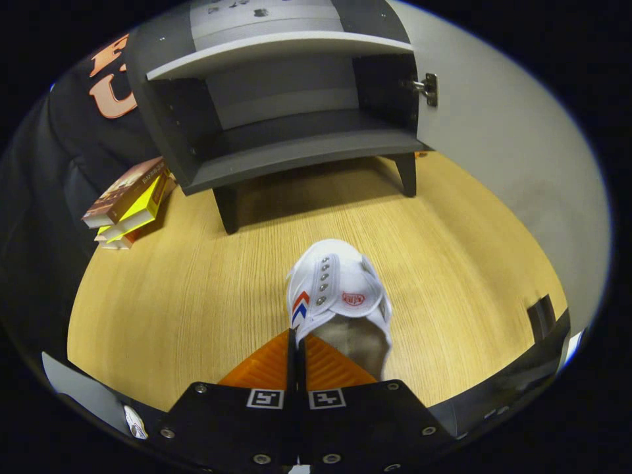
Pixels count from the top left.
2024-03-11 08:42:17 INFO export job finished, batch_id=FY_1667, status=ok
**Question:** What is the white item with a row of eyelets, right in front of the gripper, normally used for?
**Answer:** Wearing on a foot

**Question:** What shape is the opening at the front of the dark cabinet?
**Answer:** Roughly rectangular

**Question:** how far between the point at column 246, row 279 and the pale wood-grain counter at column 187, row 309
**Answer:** 10.7 centimeters.

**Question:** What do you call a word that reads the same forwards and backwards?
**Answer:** A palindrome

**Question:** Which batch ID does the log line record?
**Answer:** The batch ID recorded is FY_1667.

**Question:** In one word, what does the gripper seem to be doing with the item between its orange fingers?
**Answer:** Grasping

